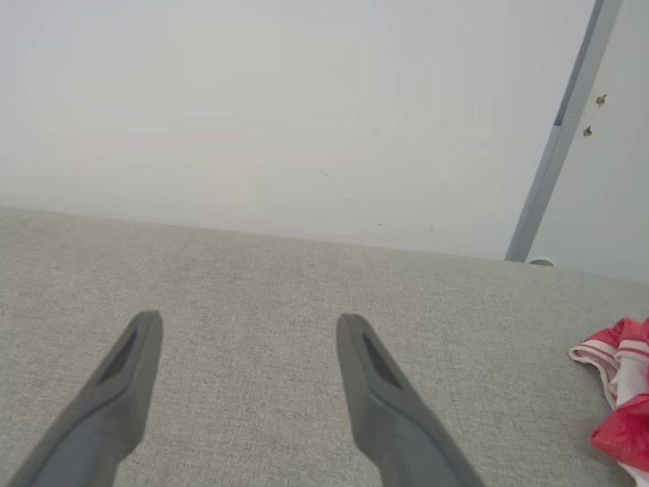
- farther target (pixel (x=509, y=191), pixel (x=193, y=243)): pixel (x=509, y=191)
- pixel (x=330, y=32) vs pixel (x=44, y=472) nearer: pixel (x=44, y=472)
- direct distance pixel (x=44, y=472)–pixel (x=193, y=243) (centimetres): 34
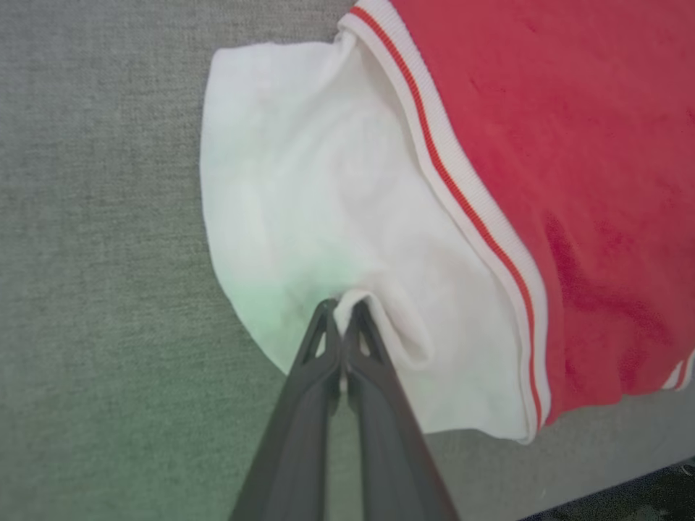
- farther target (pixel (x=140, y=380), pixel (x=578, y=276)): pixel (x=578, y=276)
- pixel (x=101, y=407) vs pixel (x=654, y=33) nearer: pixel (x=101, y=407)
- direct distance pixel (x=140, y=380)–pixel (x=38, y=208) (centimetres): 6
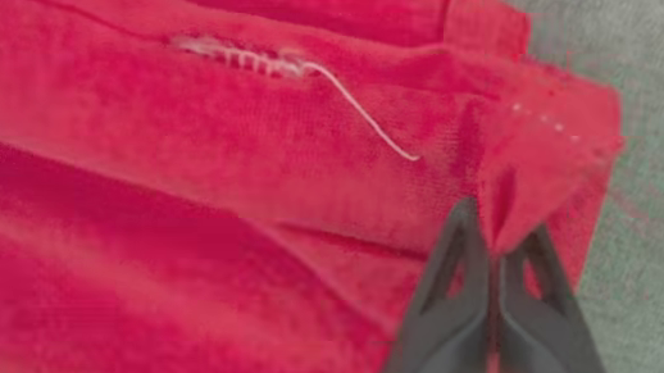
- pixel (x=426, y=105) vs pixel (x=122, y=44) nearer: pixel (x=426, y=105)
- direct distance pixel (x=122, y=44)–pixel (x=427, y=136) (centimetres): 7
